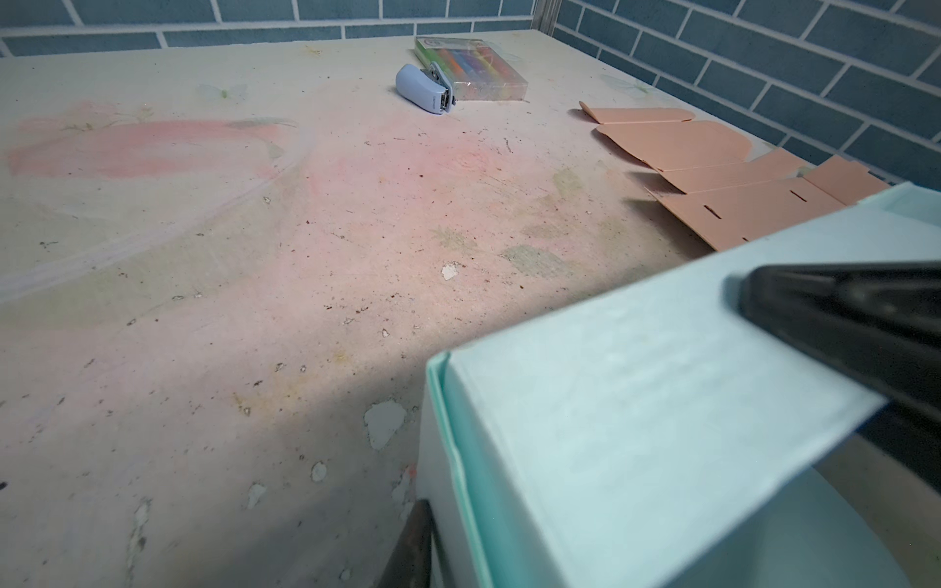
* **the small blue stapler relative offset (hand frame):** left by 2.8 centimeters, then up by 13.7 centimeters, then forward by 34.4 centimeters
